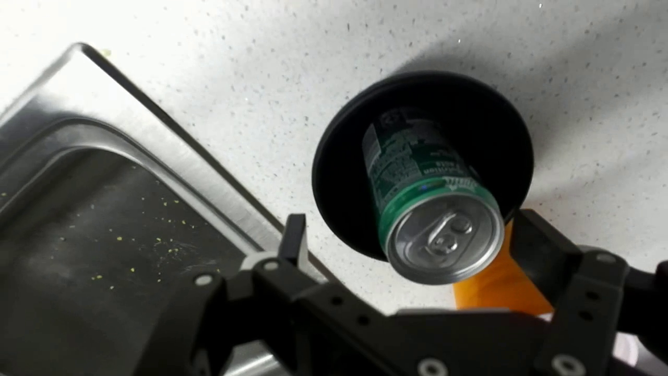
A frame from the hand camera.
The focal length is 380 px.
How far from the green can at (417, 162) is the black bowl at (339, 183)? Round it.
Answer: Measured in 3D, the distance from the black bowl at (339, 183) to the green can at (417, 162) is 7 cm.
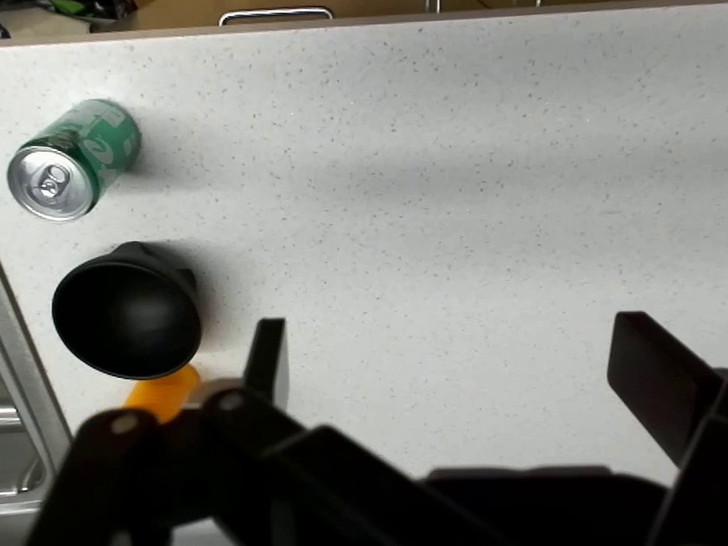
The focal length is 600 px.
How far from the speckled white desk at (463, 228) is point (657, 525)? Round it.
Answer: Measured in 3D, the distance from point (657, 525) to the speckled white desk at (463, 228) is 45 cm.
